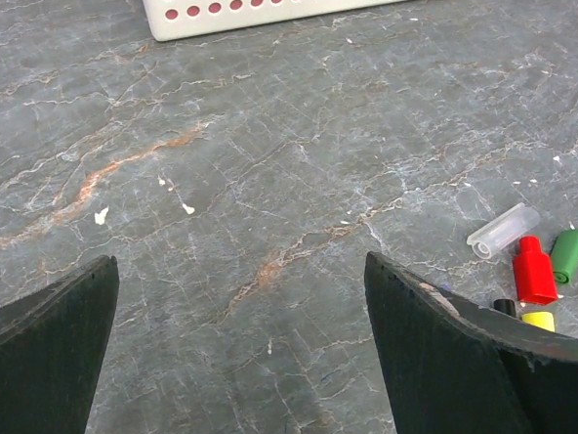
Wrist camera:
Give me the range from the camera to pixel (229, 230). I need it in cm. I'd say 22.5 cm.
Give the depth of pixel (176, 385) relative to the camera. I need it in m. Its depth is about 0.184 m.
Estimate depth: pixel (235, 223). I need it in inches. About 9.0 in from the camera.
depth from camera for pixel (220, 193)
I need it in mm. About 236 mm.
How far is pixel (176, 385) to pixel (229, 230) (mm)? Looks like 81 mm.
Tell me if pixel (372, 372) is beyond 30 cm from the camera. No.
